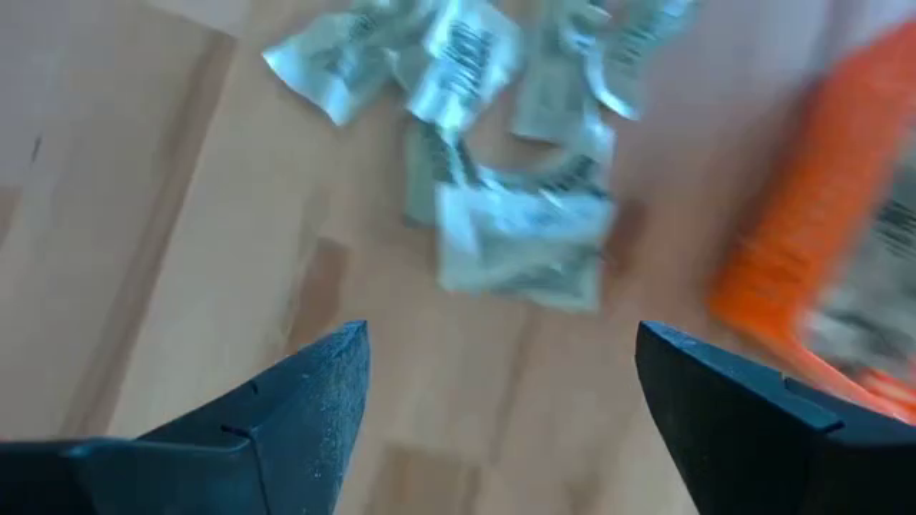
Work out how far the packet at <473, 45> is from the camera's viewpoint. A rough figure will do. ~162 mm
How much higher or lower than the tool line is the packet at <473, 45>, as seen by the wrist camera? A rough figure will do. 69 mm up
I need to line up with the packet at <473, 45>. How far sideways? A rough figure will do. 7 mm left
